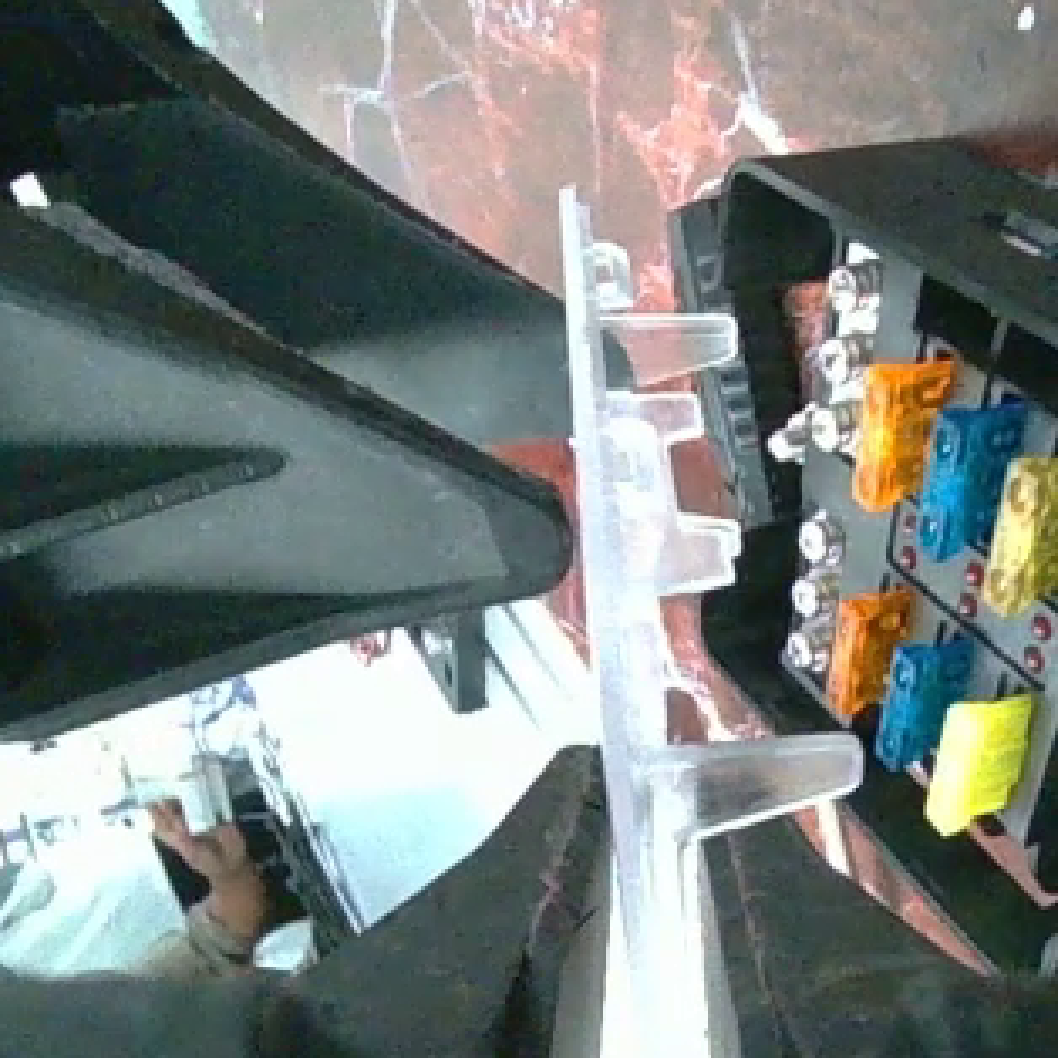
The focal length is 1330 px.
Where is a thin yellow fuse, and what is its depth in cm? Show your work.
Pixel: (985, 732)
Endpoints: (936, 753), (1019, 772)
Size in the image = √((1019 - 936)² + (772 - 753)²) = 85 px
Actual size ≈ 1.0 cm
Depth = focal length × actual size / size in the image = 1330 × 1.0 / 85 = 15.6 cm
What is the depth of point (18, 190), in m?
0.19
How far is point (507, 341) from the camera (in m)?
0.19
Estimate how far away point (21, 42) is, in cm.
17.4
